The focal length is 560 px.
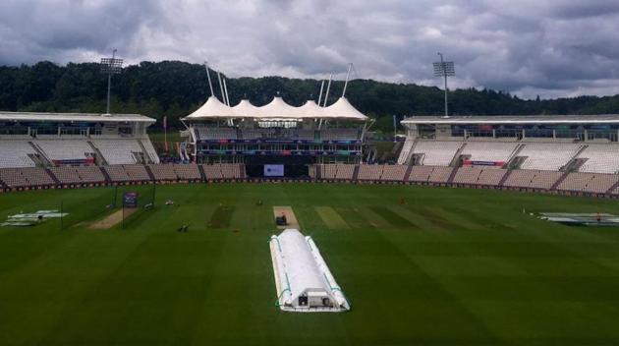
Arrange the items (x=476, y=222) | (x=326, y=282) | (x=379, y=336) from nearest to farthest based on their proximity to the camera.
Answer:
1. (x=379, y=336)
2. (x=326, y=282)
3. (x=476, y=222)

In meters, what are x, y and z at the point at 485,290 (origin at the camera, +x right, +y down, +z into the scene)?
(7.99, 5.32, 25.14)

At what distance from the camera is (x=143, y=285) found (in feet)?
82.5

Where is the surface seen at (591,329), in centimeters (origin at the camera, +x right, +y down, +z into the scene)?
(1033, 573, 2030)

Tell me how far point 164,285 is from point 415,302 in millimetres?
11179

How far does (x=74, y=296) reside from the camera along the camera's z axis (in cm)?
2341

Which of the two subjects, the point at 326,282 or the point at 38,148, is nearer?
the point at 326,282

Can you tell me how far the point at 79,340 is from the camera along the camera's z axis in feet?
61.2

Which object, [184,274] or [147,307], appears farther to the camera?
[184,274]

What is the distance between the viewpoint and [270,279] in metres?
26.5

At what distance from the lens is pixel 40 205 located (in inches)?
2002

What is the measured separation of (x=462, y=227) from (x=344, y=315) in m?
22.7

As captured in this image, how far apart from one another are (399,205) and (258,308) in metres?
33.5

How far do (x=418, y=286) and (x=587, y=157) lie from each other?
5801cm

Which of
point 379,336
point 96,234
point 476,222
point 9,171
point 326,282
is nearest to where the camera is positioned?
point 379,336

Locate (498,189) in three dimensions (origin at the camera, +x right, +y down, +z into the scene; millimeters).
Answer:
(24360, 2088, 71500)

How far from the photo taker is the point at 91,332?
63.6 ft

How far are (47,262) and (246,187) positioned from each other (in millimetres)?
43231

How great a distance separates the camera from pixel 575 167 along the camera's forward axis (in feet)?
239

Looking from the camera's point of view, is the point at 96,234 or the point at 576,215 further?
the point at 576,215

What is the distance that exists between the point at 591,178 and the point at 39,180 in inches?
2651

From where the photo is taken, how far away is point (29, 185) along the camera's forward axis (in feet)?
214

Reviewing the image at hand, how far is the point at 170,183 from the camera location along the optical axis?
74938mm
